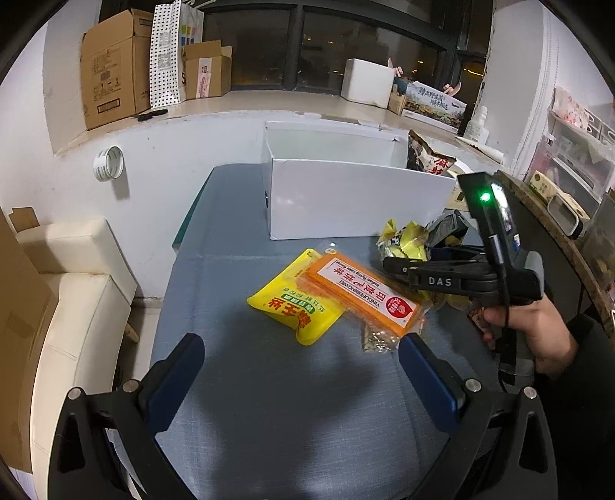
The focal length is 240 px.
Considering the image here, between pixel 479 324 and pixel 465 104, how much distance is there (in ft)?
3.029

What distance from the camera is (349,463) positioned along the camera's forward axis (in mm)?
147

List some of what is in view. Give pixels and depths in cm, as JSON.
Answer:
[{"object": "table", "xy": [288, 404], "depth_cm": 18.3}]

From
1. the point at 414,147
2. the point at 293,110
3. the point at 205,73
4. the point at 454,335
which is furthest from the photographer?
the point at 205,73

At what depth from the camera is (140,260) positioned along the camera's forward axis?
26.15 inches

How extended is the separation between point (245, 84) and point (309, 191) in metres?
0.857

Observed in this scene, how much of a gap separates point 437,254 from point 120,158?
67.8 cm

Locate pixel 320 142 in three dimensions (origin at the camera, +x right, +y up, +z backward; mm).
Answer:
(35, 242, -417)

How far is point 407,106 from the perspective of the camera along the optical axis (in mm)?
650

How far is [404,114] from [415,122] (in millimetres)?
82

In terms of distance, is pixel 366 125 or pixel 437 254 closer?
pixel 437 254

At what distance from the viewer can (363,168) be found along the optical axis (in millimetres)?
261

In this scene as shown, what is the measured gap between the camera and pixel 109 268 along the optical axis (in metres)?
0.555

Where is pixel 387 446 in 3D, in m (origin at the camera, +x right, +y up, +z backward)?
(0.076, -0.163, -0.158)

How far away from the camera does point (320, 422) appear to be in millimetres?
174

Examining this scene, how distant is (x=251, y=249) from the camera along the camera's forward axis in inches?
12.13

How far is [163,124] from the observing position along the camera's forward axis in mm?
386

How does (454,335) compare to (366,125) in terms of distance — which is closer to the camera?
(454,335)
